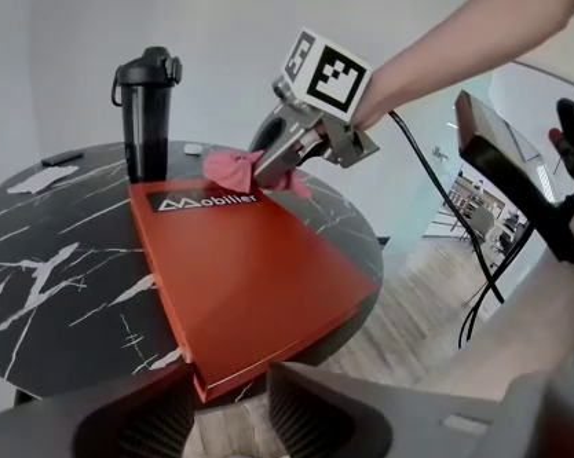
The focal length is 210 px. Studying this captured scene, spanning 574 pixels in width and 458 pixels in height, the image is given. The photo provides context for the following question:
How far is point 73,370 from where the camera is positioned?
6.2 cm

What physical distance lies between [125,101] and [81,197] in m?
0.161

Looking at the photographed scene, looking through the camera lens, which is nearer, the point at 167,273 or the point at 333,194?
the point at 167,273

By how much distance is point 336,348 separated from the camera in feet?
0.504

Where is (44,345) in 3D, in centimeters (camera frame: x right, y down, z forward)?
(-15.3, 7.3, 6.1)

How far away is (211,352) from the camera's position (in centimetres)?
8.6

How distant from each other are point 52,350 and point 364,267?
12.83 inches

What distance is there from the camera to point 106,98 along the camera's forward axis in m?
0.576

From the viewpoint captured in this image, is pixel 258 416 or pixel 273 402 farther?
pixel 258 416

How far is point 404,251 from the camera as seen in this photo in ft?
7.508

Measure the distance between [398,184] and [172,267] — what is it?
1871 mm

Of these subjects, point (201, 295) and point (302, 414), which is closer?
point (302, 414)

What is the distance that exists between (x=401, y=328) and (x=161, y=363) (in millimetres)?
1552

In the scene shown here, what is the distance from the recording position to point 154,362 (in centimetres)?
9.2

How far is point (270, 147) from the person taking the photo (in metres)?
0.265

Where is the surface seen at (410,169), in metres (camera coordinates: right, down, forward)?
(0.996, -0.480, 1.636)

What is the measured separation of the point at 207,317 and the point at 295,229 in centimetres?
13.7

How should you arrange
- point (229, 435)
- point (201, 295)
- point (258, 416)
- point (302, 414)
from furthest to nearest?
point (258, 416) > point (229, 435) > point (201, 295) > point (302, 414)

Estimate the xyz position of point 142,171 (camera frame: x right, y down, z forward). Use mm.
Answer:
(-229, -104, 284)

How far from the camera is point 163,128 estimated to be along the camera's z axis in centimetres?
28.3

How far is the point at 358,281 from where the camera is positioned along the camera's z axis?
0.158m

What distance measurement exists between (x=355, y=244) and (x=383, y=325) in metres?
1.198

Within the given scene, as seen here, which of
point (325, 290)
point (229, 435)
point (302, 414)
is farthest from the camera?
point (229, 435)
